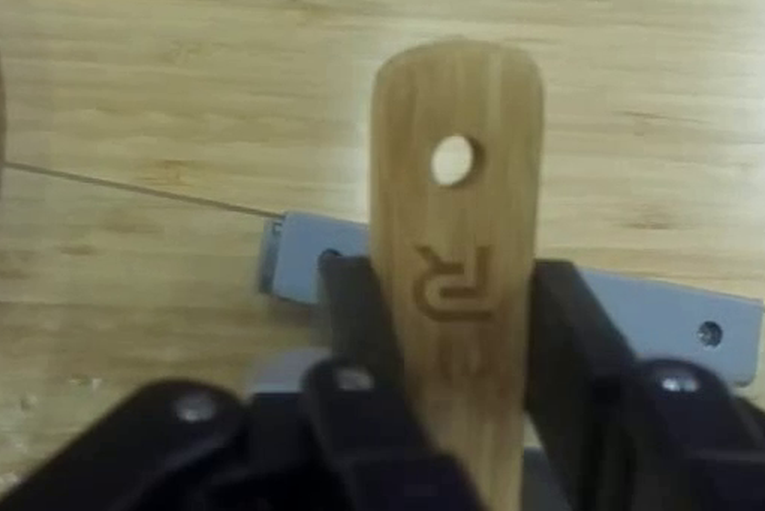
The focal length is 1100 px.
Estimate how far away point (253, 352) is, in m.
0.337
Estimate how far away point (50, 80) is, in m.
0.344
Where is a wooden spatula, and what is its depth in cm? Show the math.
Location: (457, 89)
Endpoints: (382, 285), (527, 293)
Size in pixels = sqrt((527 - 382)**2 + (293 - 285)**2) = 145 px
True size ~ 2.1 cm
Distance = focal length * true size / size in pixels = 1100 * 2.1 / 145 = 15.9 cm
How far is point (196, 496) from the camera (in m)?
0.112
